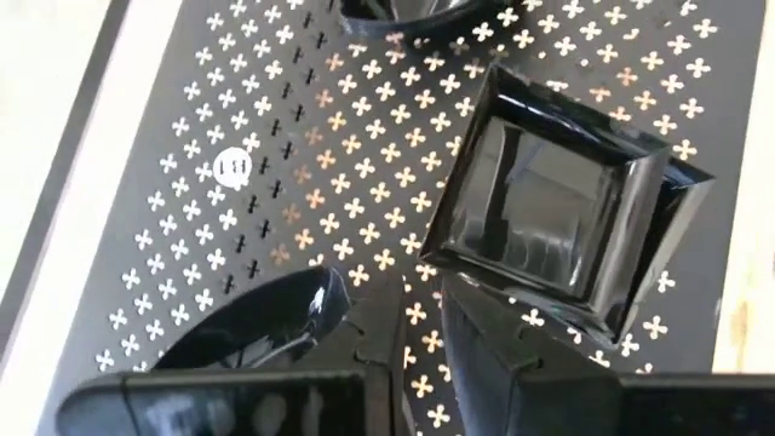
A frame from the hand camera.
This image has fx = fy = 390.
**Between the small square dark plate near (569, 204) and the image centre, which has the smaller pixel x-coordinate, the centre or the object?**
the centre

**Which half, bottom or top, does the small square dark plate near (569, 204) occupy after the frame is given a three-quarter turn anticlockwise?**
bottom

